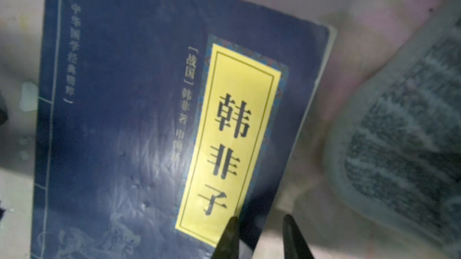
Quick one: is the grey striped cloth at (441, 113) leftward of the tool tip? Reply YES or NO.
NO
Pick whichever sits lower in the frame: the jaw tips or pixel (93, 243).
pixel (93, 243)
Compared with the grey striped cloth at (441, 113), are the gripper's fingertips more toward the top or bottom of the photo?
bottom
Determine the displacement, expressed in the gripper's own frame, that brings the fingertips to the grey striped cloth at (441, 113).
right 0.073 m, up 0.053 m and forward 0.005 m
